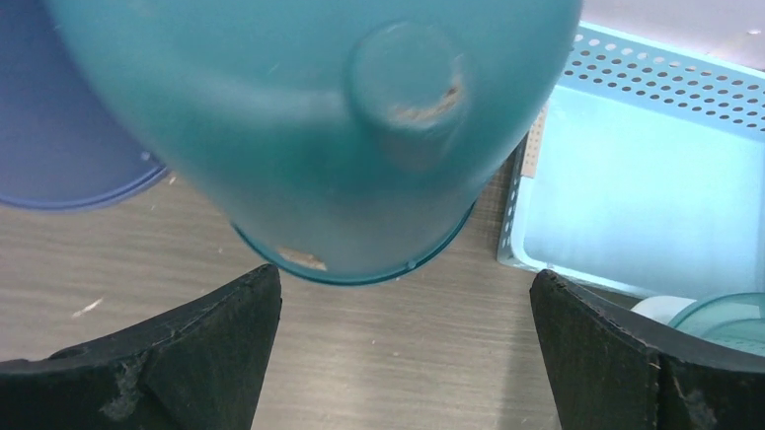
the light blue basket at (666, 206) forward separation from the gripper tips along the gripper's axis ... 201 mm
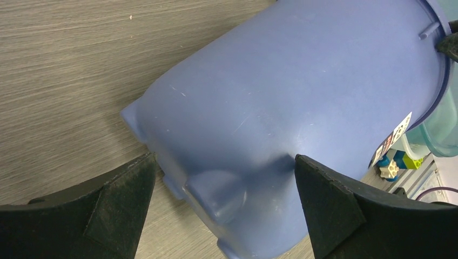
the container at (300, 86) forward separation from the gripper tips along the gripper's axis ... 48 mm
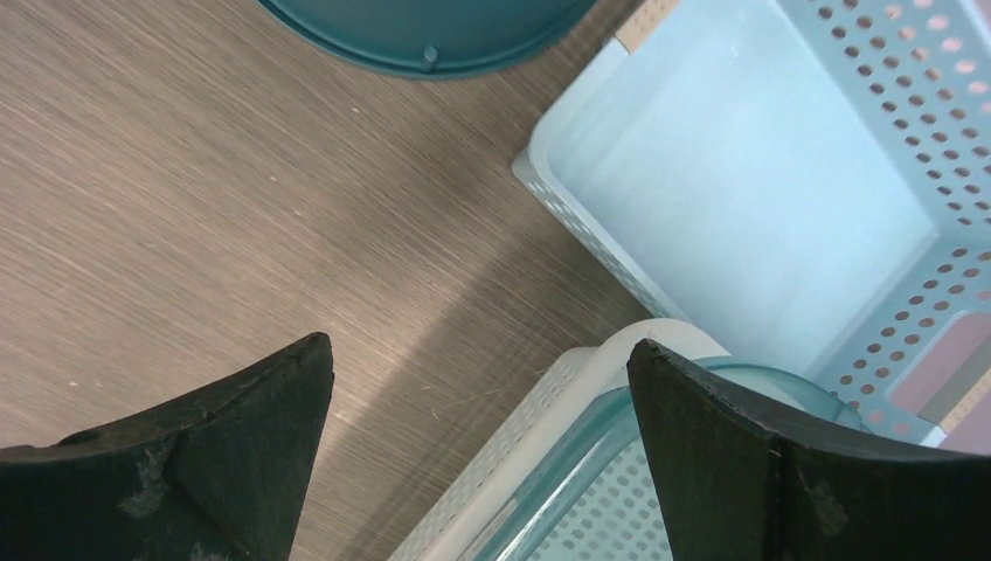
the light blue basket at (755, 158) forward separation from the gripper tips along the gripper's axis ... 190 mm
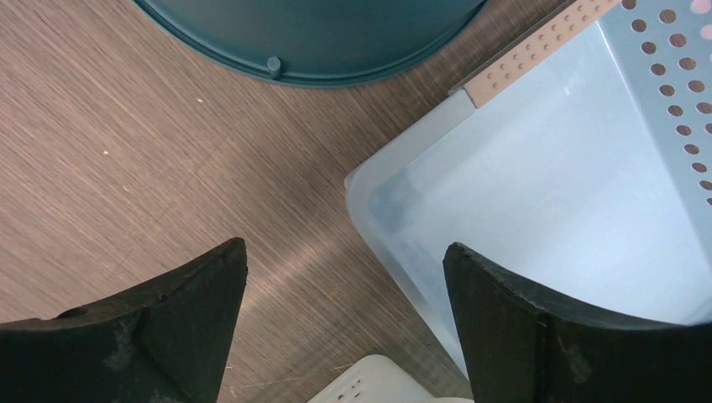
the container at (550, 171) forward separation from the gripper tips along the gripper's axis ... 91 mm
